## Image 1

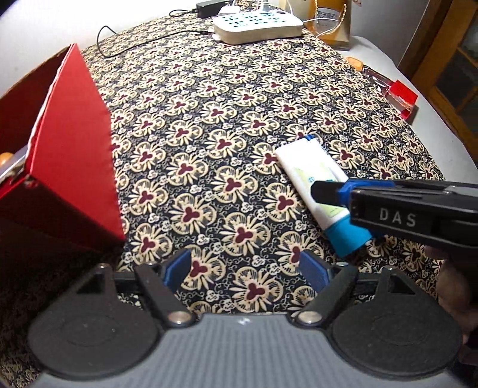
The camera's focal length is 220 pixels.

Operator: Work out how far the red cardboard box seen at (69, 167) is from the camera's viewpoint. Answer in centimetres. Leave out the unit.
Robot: 11.6
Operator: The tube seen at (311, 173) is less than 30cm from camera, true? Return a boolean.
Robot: True
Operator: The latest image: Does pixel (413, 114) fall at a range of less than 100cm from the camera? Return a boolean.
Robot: True
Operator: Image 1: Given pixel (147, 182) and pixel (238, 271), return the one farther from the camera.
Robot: pixel (147, 182)
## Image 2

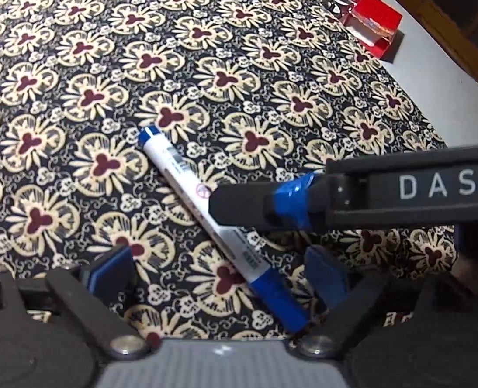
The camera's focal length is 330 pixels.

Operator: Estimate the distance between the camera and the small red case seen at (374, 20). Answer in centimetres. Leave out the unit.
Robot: 44.5
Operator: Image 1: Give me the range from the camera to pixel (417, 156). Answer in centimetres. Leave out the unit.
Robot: 24.1
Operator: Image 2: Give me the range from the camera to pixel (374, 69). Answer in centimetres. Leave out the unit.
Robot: 25.5
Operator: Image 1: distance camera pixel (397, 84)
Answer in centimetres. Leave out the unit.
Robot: 45.5
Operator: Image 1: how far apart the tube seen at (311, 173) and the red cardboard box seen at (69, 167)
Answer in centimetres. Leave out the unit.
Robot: 20.1
